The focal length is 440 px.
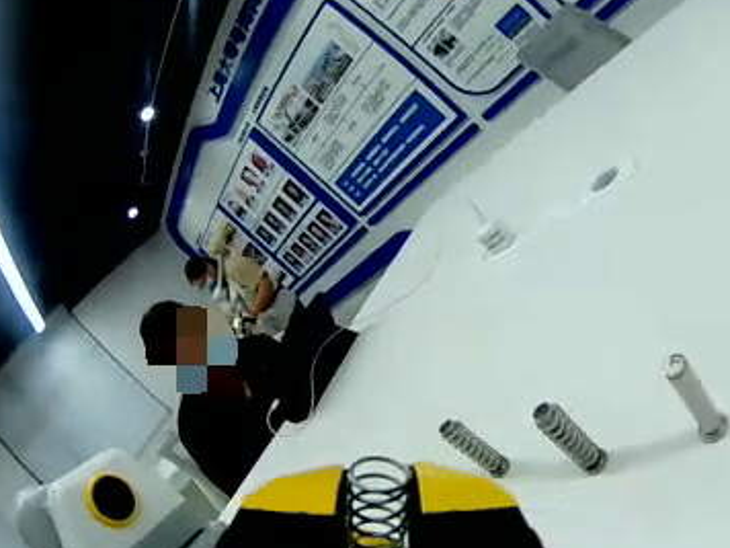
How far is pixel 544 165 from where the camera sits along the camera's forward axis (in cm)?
68.3

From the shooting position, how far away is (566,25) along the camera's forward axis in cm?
123.2

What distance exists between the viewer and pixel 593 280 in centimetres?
33.9

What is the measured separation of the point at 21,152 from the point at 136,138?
131.3 centimetres

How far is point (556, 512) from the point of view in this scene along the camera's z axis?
0.658ft

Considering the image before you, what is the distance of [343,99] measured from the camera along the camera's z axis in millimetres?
2565

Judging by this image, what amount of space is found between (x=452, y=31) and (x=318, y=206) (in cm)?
175.6

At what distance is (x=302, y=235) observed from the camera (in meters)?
3.676

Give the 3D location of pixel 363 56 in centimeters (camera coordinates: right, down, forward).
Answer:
(-1.4, -126.8, 229.6)

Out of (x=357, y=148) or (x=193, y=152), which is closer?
(x=357, y=148)

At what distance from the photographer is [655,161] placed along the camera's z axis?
1.210 feet

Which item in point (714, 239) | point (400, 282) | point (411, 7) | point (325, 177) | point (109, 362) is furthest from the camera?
point (109, 362)

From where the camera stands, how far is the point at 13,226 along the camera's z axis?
2701mm

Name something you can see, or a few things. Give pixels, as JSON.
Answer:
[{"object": "spring", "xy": [374, 522]}]

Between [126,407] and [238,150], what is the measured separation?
297.3 cm

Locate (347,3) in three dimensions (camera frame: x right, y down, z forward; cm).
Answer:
(-11.1, -152.1, 208.7)

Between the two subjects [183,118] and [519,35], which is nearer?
[519,35]

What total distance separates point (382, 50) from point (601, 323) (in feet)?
7.657
